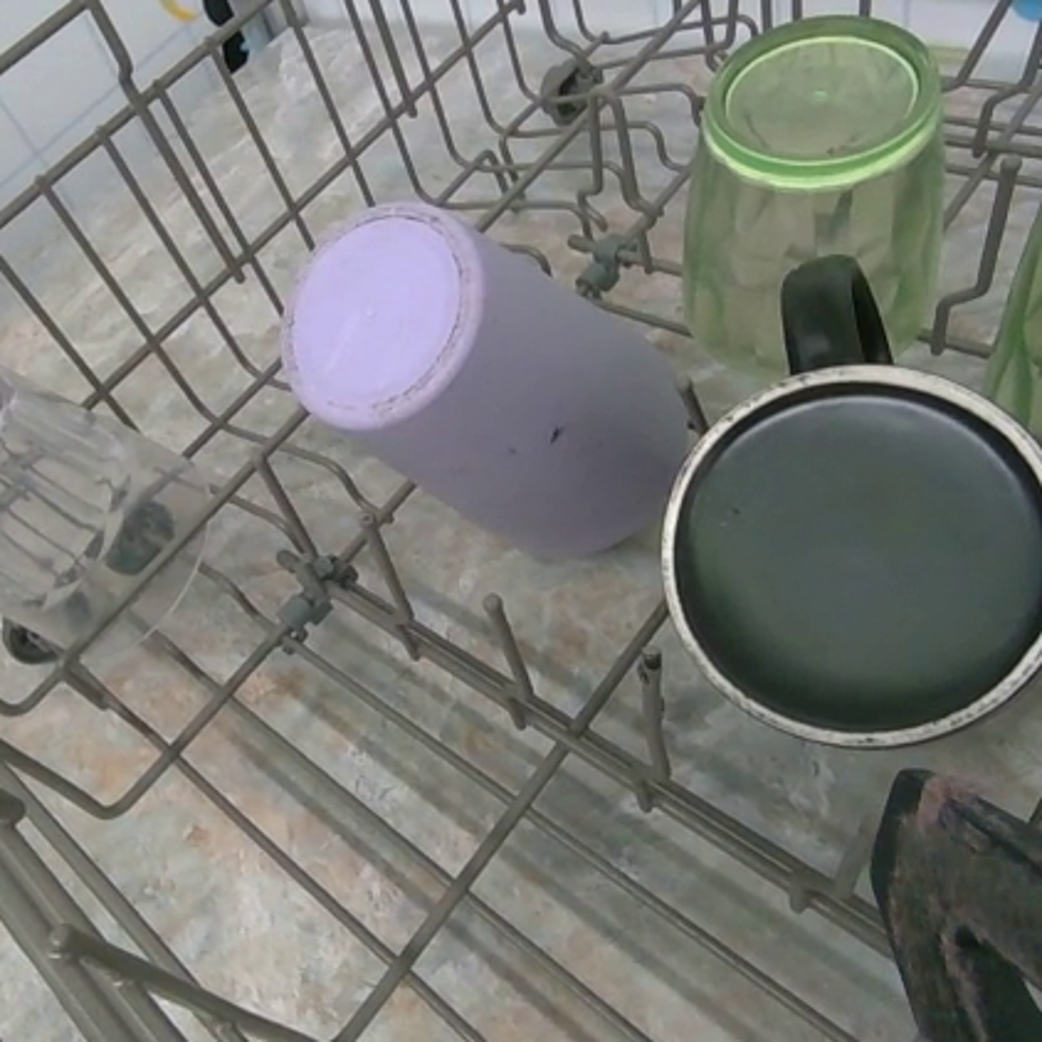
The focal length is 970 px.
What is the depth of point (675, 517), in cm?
22.1
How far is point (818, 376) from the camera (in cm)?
21.0
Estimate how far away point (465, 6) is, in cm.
68.6
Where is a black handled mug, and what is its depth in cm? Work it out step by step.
Pixel: (872, 534)
Endpoints: (728, 416), (1009, 697)
Apparent size = sqrt((1009 - 728)^2 + (697 - 416)^2) = 397 px
Actual size ≈ 7.8 cm
Distance from the camera = focal length * actual size / apparent size = 970 * 7.8 / 397 = 19.1 cm
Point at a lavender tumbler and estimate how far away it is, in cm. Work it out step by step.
Pixel: (527, 406)
Endpoints: (420, 488), (552, 282)
Apparent size = sqrt((552 - 420)^2 + (488 - 282)^2) = 245 px
Actual size ≈ 6.6 cm
Distance from the camera = focal length * actual size / apparent size = 970 * 6.6 / 245 = 26.1 cm
